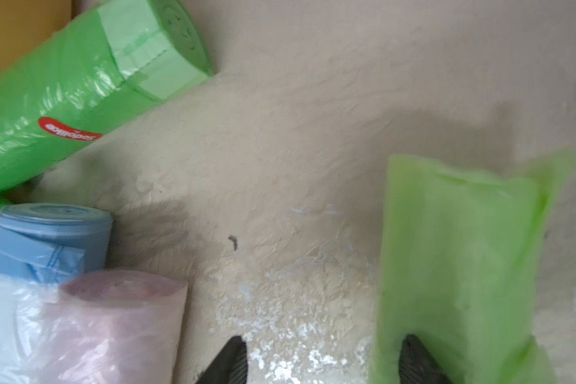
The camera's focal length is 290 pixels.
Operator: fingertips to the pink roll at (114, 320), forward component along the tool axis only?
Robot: 2.2 centimeters
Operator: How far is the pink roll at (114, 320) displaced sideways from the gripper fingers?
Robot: Left 8.5 centimeters
